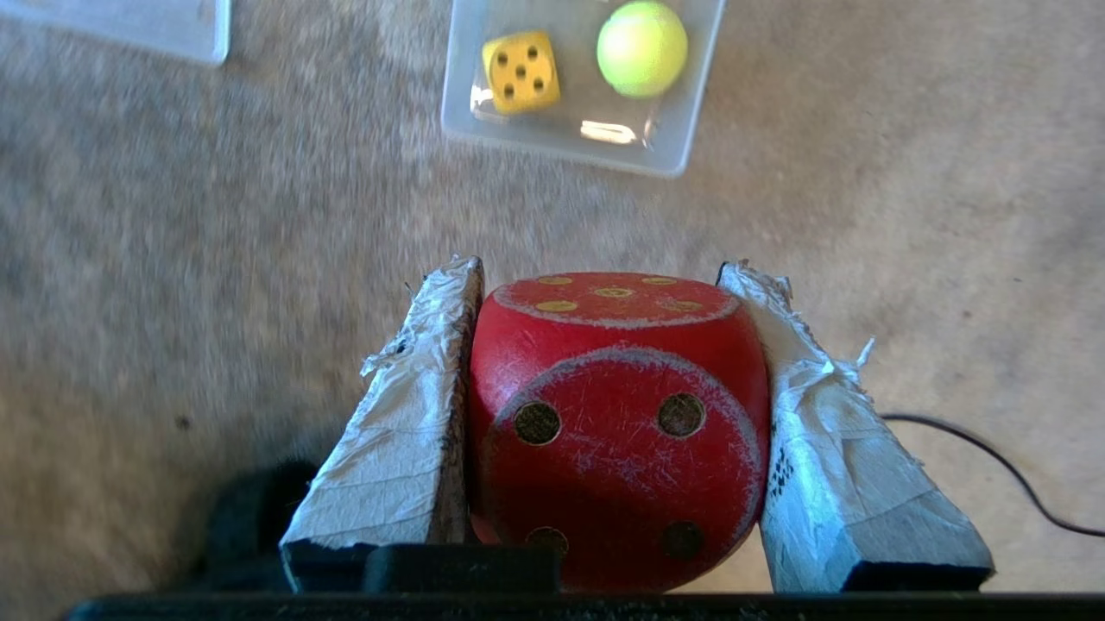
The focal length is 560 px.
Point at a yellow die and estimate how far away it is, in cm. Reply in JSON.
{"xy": [520, 63], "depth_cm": 41.1}
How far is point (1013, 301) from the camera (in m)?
0.550
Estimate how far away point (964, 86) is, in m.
0.473
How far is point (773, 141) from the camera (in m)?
0.483
